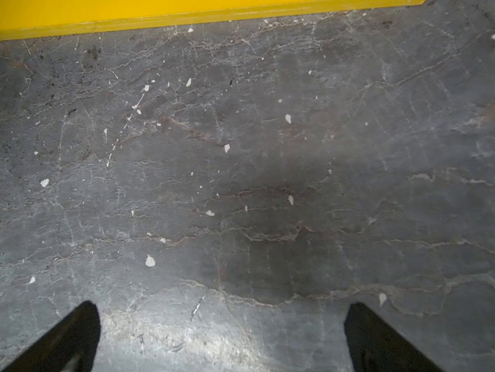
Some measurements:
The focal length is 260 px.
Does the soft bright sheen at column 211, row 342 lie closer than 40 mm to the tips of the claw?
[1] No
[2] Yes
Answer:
1
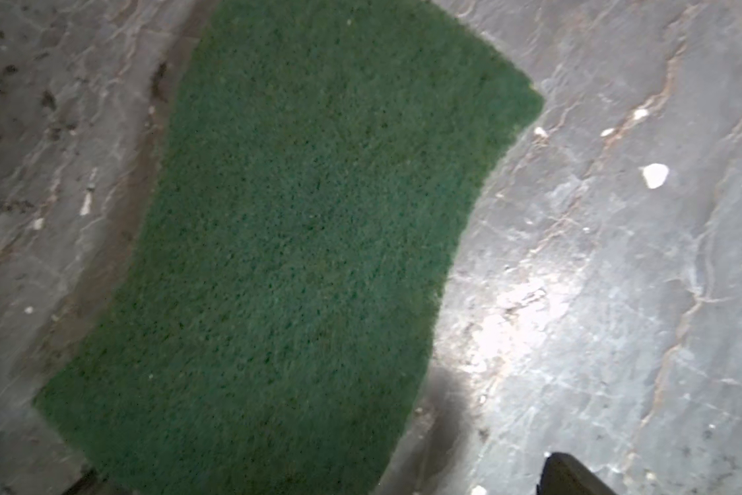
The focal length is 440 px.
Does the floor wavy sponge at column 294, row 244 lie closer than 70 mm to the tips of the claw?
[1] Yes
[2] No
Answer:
1
